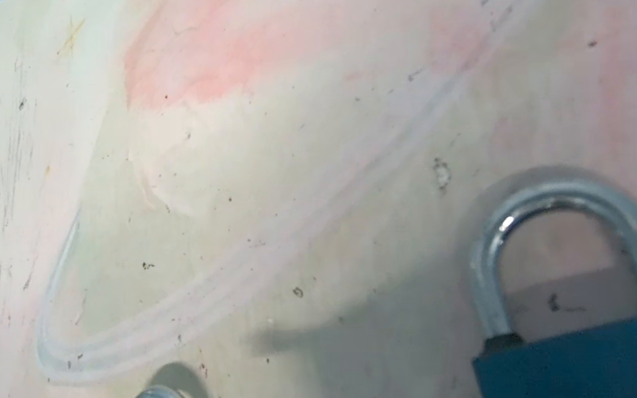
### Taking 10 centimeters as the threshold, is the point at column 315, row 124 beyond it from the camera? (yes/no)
Yes

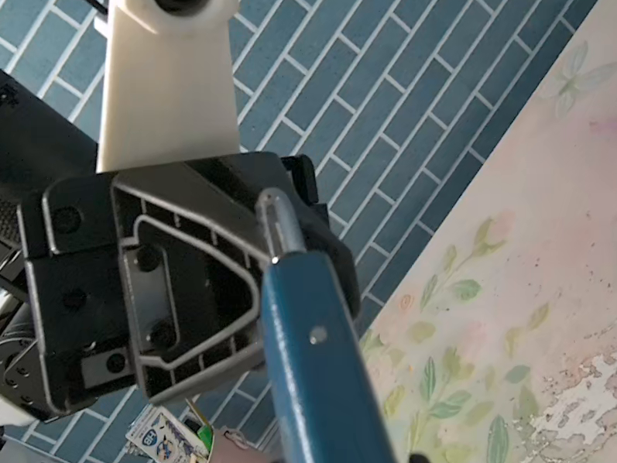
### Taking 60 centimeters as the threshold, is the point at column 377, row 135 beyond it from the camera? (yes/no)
Yes

